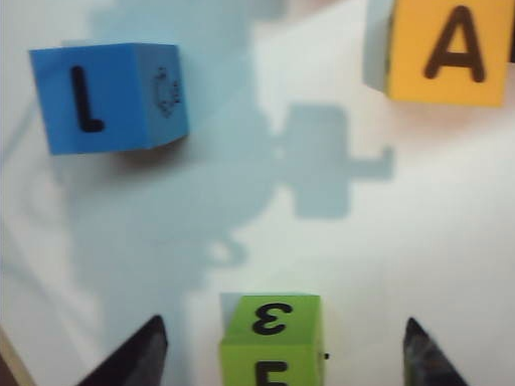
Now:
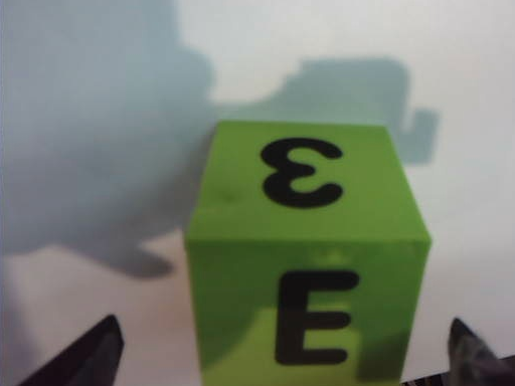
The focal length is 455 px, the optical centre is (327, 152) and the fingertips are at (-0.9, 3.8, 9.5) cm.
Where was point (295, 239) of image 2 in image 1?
[259, 346]
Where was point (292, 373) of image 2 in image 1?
out of view
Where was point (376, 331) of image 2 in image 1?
out of view
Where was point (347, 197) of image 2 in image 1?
[286, 329]
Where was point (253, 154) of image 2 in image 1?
[252, 311]
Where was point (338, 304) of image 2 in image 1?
[280, 377]
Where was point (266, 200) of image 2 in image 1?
[251, 332]
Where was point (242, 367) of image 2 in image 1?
out of view
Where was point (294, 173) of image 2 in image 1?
[267, 320]
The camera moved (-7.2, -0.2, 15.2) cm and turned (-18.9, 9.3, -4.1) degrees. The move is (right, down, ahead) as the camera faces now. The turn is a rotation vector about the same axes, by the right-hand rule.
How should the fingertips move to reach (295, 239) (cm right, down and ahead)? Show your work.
Match in image 1: (259, 346)
Lens distortion: small
Corrected for the turn = (259, 346) rotated by (18.9, -9.3, 4.1) degrees = (181, 182)
Parallax in x = 181 - 295 = -114 px
Pixels from centre = 181 - 327 = -146 px
Depth = (focal length × move right - pixels from centre × move ahead) / parallax = (455 × (-7.2) - (-146) × 15.2) / (-114) = (-3276 - (-2219.2)) / (-114) = -1056.8 / (-114) = 9.3 cm
Right of the camera = (x - centre x) × depth / focal length = (295 - 327) × 9.3 / 455 = -0.7 cm
Down from the camera = (y - centre y) × depth / focal length = (239 - 152) × 9.3 / 455 = 1.8 cm
Offset = (right, down, depth) - fingertips = (-0.7, 1.8, 9.3) - (-0.9, 3.8, 9.5) = (0.2, -2.0, -0.2) cm
Between the fingers? no
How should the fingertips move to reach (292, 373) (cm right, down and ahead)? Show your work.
Match in image 1: out of view, so can't triangulate
Depth ≈ 10.9 cm
Right of the camera = (x - centre x) × depth / focal length = (292 - 327) × 10.9 / 455 = -0.8 cm
Down from the camera = (y - centre y) × depth / focal length = (373 - 152) × 10.9 / 455 = 5.3 cm
Offset = (right, down, depth) - fingertips = (-0.8, 5.3, 10.9) - (-0.9, 3.8, 9.5) = (0.1, 1.5, 1.4) cm
Between the fingers? no
